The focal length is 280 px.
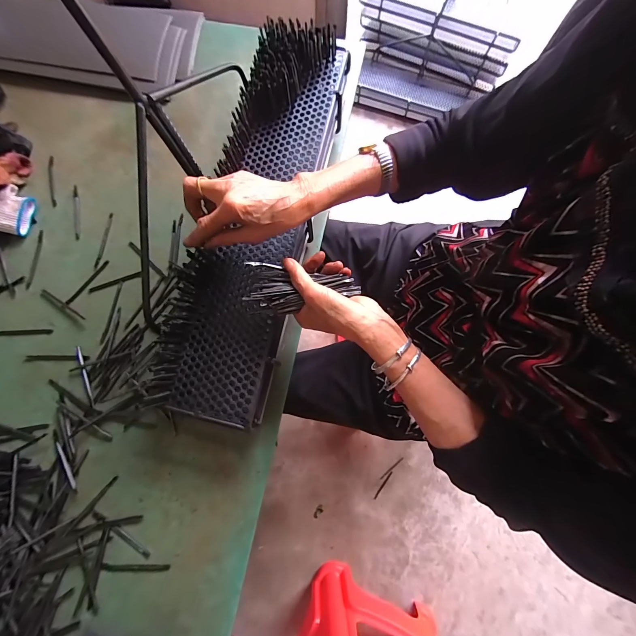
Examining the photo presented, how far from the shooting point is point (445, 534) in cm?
93.5

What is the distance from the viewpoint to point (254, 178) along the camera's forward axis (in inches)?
12.98

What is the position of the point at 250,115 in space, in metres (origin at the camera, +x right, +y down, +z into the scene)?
(-0.102, -0.309, 0.434)

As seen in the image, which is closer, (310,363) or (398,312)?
(398,312)

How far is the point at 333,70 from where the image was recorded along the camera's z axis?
458 millimetres

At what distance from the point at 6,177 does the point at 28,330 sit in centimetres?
27.8

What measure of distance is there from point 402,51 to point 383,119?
0.249 meters

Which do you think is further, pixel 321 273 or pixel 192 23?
pixel 192 23

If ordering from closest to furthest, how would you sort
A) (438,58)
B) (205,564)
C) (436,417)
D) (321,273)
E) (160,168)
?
(436,417)
(321,273)
(205,564)
(160,168)
(438,58)

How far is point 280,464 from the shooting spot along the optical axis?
98.8 centimetres

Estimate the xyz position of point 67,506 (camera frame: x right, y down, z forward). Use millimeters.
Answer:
(-368, 277, 418)

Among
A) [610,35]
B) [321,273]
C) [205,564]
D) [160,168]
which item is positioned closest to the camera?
[610,35]

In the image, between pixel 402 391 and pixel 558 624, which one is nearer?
pixel 402 391

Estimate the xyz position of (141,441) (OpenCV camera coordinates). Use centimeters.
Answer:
(-27.3, 19.1, 44.0)

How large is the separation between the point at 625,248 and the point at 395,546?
3.621 feet

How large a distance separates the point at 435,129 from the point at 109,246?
54.6cm

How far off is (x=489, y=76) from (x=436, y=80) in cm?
21.0

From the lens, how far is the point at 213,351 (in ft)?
1.268

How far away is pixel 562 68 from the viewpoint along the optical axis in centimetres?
20.2

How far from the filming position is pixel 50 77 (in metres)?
0.571

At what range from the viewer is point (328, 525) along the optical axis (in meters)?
0.956

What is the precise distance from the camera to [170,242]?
19.83 inches

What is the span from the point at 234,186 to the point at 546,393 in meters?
0.339
